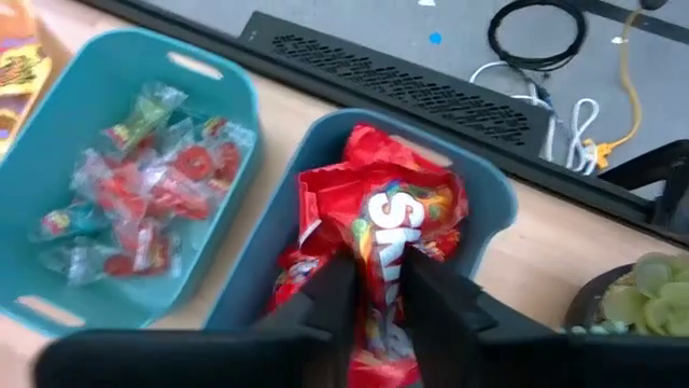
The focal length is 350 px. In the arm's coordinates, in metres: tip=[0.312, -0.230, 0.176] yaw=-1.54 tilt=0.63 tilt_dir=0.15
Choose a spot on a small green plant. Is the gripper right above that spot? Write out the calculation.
Small green plant: at (644, 302)
Spot straight below the gripper: (378, 255)
Offset right in the image ≈ 0.160 m
Offset up in the image ≈ -0.017 m
Image right, in the arm's axes = (cos(yaw), sin(yaw)) = (cos(-1.54), sin(-1.54)) = (0.031, -1.000)
Image up, in the arm's axes = (-sin(yaw), cos(yaw)) = (1.000, 0.031)
Move = offset right × image right + offset up × image up = 0.160 × (0.031, -1.000) + (-0.017) × (1.000, 0.031) = (-0.012, -0.161) m
Goal = tip + move = (0.312, -0.230) + (-0.012, -0.161) = (0.300, -0.391) m
Length of the move = √((-0.012)² + (-0.161)²) = 0.161 m
Lined up (within 0.02 m)? 0.161 ≥ 0.02, so no
